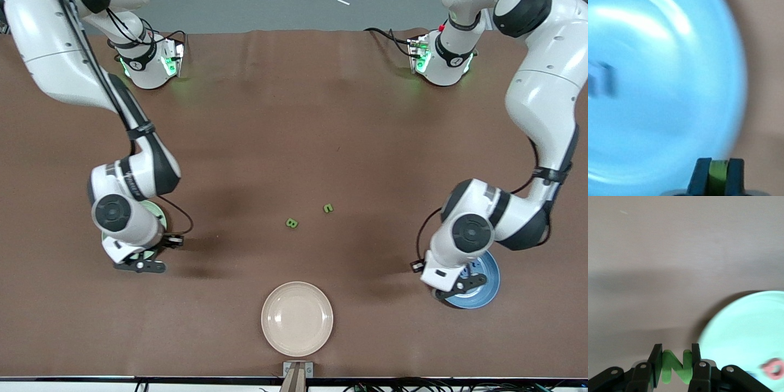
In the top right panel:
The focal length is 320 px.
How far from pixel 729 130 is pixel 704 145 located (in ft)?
0.07

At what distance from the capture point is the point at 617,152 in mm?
251

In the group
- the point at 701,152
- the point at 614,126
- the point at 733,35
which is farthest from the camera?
the point at 614,126

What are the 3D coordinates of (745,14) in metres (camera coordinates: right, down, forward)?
(0.040, -0.057, 0.212)

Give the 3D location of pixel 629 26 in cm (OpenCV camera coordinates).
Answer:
(-3.9, -5.0, 23.1)

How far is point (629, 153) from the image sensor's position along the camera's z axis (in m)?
0.25

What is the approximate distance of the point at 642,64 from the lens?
233 millimetres

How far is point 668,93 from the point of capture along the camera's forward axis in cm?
23.1

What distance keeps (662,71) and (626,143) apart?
0.199ft

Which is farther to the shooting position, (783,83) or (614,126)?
(614,126)

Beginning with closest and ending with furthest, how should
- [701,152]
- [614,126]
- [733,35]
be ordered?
[733,35] < [701,152] < [614,126]

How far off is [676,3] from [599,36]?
6.2 centimetres

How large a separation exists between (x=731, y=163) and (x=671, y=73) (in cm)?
9.2

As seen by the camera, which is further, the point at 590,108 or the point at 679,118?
the point at 590,108

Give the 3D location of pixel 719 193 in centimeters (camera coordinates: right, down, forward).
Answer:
(1.5, 4.0, 13.9)

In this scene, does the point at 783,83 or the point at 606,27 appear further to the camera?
the point at 606,27

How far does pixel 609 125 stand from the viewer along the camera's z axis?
250mm

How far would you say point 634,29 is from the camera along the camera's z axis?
23.0cm

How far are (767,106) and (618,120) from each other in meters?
0.11

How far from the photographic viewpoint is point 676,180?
0.23 meters

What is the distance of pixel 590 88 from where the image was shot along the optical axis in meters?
0.25

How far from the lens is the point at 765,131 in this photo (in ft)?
0.73

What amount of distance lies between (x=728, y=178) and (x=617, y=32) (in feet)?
0.46
